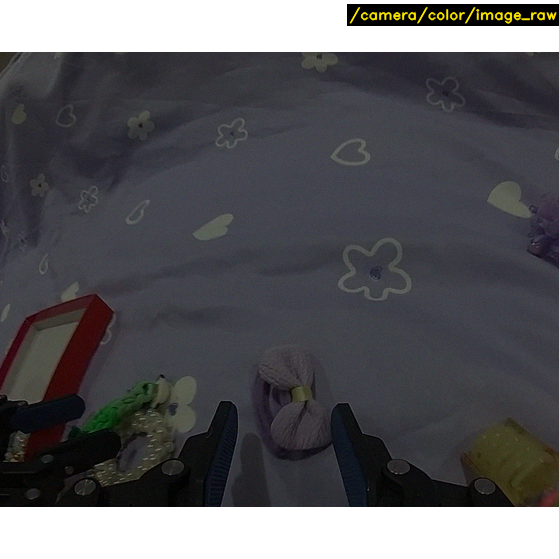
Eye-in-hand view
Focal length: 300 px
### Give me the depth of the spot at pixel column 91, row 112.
approximately 13.3 inches

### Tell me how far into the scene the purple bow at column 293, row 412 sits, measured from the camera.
approximately 4.6 inches

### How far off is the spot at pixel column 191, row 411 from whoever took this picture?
approximately 5.9 inches

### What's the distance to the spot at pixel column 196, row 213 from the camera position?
approximately 11.0 inches

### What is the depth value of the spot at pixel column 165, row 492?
approximately 2.2 inches

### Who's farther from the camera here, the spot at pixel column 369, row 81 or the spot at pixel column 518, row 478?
the spot at pixel column 369, row 81

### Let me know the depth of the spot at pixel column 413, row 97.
approximately 10.2 inches

